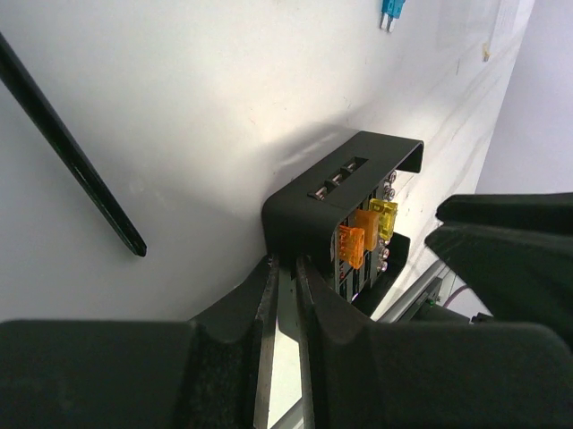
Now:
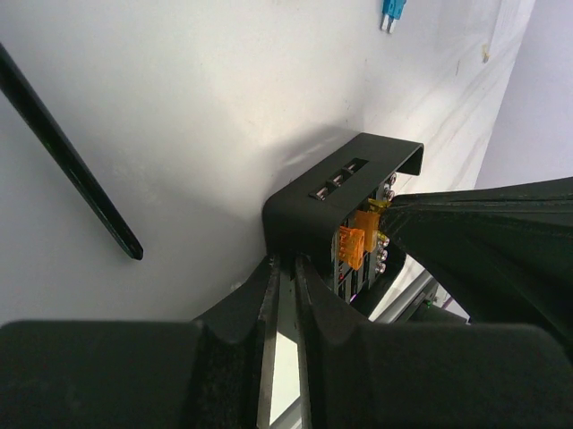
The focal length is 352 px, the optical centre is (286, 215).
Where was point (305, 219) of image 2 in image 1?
[306, 216]
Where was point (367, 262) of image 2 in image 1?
[368, 261]
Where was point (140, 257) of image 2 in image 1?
[143, 254]
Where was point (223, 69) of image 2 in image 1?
[224, 67]
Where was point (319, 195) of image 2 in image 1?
[318, 194]
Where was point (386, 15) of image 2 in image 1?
[385, 14]
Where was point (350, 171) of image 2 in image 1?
[349, 170]
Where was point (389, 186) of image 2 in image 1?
[389, 184]
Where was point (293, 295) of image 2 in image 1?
[295, 292]
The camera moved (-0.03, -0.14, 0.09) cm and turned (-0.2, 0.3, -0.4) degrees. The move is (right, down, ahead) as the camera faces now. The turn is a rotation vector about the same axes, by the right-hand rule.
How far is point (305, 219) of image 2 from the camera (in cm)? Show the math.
Same point in image 1: (306, 216)
Lens distortion: small
With the camera's turn undone = (306, 216) rotated by (0.2, -0.3, 0.4) degrees = (304, 215)
Shift in y = 215 - 219 = -4 px, too small to triangulate
Estimated depth ≈ 12.6 cm
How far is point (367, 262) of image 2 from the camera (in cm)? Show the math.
Same point in image 1: (368, 261)
Lens distortion: small
With the camera's turn undone = (368, 261) rotated by (0.2, -0.3, 0.4) degrees = (366, 260)
Shift in y = 260 - 262 = -2 px, too small to triangulate
Estimated depth ≈ 17.9 cm
